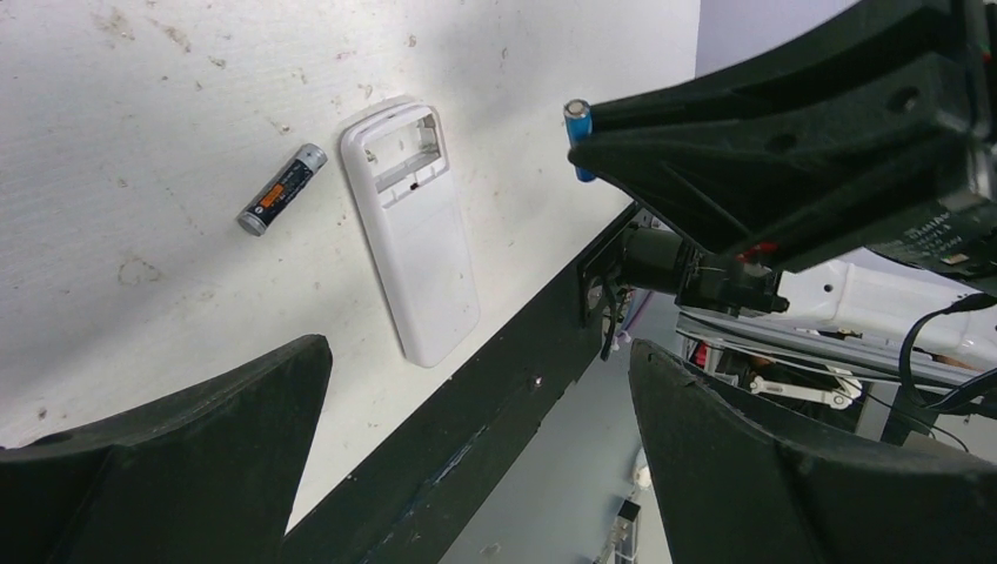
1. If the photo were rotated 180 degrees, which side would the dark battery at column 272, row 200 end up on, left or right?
Right
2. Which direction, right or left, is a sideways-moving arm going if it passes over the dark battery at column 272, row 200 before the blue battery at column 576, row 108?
Right
